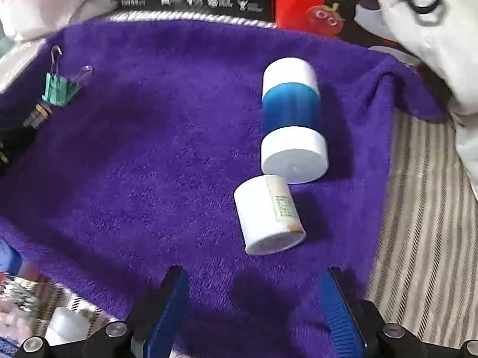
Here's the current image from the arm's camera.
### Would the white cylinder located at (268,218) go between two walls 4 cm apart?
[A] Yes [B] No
[A] Yes

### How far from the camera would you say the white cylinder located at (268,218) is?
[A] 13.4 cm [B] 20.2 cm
[A] 13.4 cm

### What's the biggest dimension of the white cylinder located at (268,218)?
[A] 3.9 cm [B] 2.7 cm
[A] 3.9 cm

